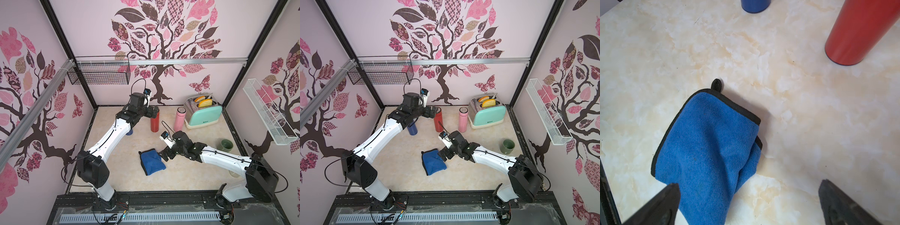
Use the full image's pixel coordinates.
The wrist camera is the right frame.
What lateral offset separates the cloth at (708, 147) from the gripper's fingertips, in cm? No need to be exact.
5 centimetres left

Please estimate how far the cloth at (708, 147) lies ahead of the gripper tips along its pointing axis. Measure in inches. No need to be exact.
3 inches

